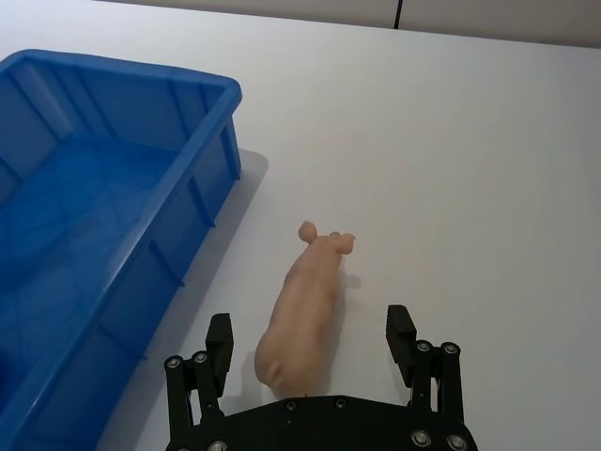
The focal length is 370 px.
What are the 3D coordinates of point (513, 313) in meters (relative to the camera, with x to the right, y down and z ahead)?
(0.129, 0.053, 0.221)

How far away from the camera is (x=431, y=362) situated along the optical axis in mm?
145

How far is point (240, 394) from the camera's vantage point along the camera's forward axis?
19.7 cm

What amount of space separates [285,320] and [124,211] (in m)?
0.17

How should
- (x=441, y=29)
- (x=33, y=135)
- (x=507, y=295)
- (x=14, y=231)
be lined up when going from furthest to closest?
1. (x=441, y=29)
2. (x=33, y=135)
3. (x=14, y=231)
4. (x=507, y=295)

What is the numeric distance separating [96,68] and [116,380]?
21.0 centimetres

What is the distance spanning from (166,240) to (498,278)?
0.671 ft

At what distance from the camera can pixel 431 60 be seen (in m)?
0.38

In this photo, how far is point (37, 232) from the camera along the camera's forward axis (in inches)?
10.23

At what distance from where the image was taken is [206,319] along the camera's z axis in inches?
8.74

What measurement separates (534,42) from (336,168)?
29.9cm

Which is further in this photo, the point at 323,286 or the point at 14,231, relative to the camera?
the point at 14,231

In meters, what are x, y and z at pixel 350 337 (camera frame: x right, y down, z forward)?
(0.030, 0.065, 0.215)

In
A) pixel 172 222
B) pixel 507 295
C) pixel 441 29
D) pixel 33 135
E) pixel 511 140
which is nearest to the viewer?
pixel 172 222

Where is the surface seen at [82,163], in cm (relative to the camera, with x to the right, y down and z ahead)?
(-17.7, -5.1, 30.0)

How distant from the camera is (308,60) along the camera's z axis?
1.275 feet

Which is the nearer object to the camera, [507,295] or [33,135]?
[507,295]

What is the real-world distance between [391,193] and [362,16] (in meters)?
0.27

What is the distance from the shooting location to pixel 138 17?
17.92 inches

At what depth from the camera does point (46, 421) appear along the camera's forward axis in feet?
0.47

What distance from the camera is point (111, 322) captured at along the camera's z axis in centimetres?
17.0

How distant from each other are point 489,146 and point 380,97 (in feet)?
0.35

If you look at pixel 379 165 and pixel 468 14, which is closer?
pixel 379 165
